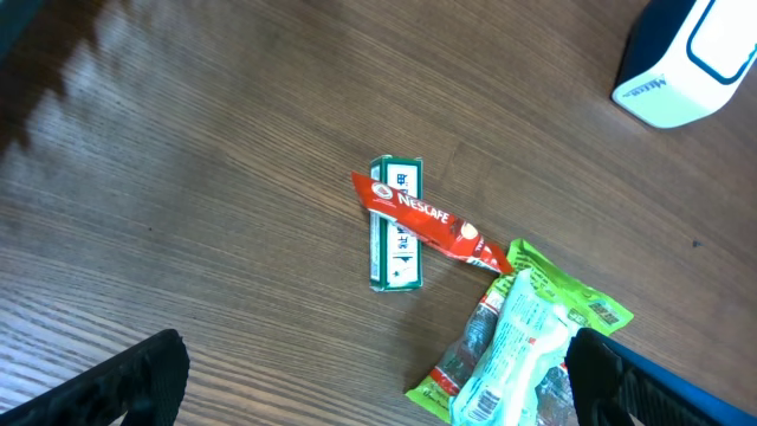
the red sachet at (442, 230) lateral offset from the jaws (inches; use signs: + is right): 1.8
the red sachet at (442, 230) along-axis offset from the jaw tips (inches): 7.0
